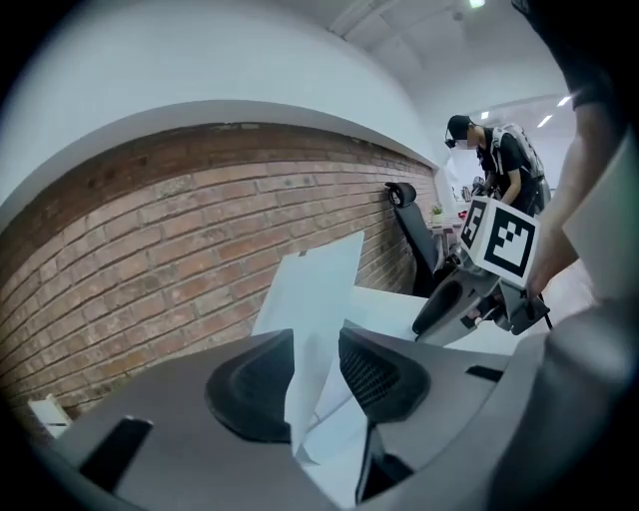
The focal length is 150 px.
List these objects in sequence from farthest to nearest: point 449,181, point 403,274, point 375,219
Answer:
point 449,181 → point 403,274 → point 375,219

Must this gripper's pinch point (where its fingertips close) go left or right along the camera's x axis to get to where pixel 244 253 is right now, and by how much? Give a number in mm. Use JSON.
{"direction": "left", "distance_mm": 225}

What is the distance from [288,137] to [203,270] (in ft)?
1.868

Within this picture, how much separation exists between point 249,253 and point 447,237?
150.7cm

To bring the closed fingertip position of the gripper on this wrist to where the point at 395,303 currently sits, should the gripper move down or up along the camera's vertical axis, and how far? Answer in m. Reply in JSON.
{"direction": "down", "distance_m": 0.089}

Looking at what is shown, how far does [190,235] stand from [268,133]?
0.447m

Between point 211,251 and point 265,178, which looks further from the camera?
point 265,178

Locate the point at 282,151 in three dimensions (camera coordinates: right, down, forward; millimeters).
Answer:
(-131, -389, 491)

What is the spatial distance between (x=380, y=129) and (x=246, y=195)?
827 millimetres

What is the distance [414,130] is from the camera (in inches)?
43.02

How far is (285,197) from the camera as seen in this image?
50.0 centimetres

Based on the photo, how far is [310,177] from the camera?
0.561 meters

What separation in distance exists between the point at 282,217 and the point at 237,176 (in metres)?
0.197

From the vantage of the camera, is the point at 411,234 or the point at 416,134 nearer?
the point at 411,234

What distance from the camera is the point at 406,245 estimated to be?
1.041 metres

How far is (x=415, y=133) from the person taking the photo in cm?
109.6

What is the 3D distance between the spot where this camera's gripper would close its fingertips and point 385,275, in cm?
84.8

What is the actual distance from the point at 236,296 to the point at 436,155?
293.1cm

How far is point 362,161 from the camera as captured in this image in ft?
2.520

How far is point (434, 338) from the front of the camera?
0.445 feet

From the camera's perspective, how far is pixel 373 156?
2.763 feet

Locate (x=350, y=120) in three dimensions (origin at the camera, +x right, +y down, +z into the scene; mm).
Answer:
(147, -588, 517)

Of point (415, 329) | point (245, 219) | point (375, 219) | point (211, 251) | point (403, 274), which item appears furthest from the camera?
point (403, 274)

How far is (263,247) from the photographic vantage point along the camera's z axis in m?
0.456

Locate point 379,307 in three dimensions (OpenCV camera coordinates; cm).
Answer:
(18.3, 15.6, 40.7)

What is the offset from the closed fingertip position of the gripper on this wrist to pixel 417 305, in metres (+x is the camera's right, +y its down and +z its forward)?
(0.261, 0.084, 0.237)

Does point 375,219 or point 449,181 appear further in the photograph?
point 449,181
